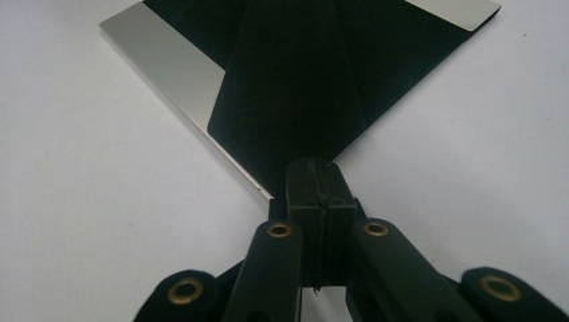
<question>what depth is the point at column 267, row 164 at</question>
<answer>~10.1 centimeters</answer>
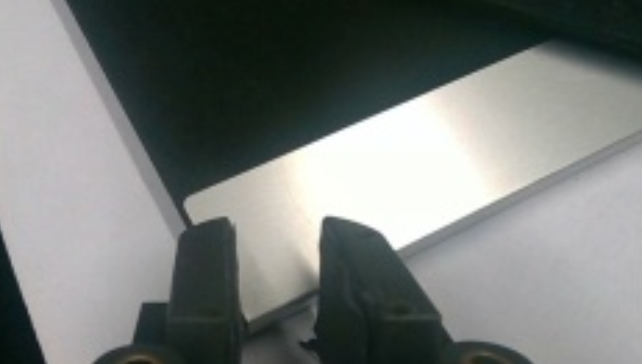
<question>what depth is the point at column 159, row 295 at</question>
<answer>~11.1 centimeters</answer>
